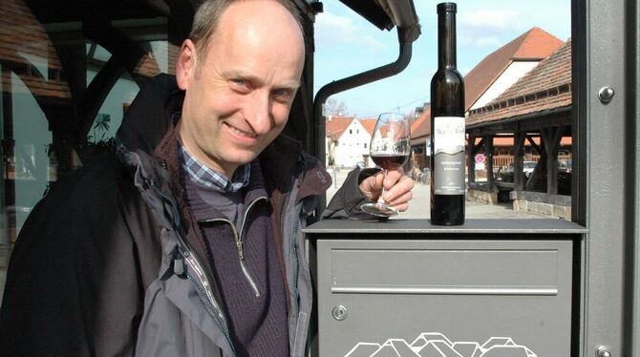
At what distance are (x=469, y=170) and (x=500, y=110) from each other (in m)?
5.78

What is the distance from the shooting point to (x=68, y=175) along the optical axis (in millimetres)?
1163

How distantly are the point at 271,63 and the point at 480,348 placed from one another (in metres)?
0.84

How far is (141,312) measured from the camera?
1.11 meters

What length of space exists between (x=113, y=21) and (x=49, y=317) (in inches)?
156

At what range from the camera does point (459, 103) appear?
4.39 feet

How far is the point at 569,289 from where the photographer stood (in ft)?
4.04

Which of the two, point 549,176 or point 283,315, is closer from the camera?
point 283,315

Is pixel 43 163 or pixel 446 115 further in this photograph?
pixel 43 163

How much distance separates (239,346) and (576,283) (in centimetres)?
84

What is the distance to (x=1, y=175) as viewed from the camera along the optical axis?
3.12 m

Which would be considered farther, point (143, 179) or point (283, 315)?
point (283, 315)

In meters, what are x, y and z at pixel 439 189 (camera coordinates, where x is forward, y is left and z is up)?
(1.32, -0.30, -0.03)

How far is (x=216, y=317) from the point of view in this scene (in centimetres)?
116

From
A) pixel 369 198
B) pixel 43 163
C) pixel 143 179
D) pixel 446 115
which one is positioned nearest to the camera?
pixel 143 179

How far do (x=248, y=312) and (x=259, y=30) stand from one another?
2.28 ft

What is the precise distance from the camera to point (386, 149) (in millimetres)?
1635

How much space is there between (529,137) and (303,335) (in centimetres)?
1869

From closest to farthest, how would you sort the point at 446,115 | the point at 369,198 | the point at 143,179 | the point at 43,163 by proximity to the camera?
the point at 143,179
the point at 446,115
the point at 369,198
the point at 43,163

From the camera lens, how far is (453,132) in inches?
50.1

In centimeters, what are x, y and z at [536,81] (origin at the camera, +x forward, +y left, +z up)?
(1523, -628, 281)

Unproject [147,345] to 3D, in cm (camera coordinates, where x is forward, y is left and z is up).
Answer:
(108, 36, -34)

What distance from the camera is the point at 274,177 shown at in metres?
1.59
